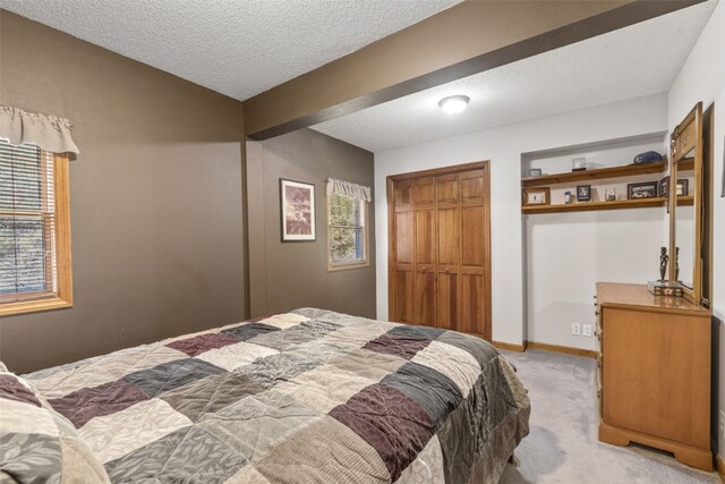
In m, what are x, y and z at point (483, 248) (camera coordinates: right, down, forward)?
(1.48, 0.08, 4.05)

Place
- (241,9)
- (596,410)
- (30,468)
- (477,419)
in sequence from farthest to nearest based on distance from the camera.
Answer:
(596,410) → (241,9) → (477,419) → (30,468)

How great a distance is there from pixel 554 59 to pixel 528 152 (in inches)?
54.2

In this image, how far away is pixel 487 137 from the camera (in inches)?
155

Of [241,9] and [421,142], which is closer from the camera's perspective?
[241,9]

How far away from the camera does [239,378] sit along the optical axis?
141 cm

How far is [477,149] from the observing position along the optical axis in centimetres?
401

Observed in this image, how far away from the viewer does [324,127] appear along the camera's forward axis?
150 inches

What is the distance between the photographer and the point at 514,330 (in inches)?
150

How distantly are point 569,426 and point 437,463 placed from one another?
1713 mm

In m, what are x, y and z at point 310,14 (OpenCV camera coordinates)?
(-0.31, -1.35, 1.96)

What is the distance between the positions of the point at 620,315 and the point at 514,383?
893 mm

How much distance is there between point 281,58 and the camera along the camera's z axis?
2416 millimetres

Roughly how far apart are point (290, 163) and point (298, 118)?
0.95 meters

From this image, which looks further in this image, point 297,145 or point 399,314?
point 399,314

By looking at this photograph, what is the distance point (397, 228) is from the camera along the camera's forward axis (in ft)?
15.8

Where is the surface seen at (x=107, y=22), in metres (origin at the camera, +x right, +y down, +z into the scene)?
(-1.55, -1.33, 2.00)

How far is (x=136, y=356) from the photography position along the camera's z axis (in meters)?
1.67

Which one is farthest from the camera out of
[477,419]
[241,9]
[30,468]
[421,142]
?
[421,142]

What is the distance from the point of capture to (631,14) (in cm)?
153

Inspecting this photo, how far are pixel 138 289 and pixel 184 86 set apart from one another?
1.65 meters

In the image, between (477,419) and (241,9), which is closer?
(477,419)

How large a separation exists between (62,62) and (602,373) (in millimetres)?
4002
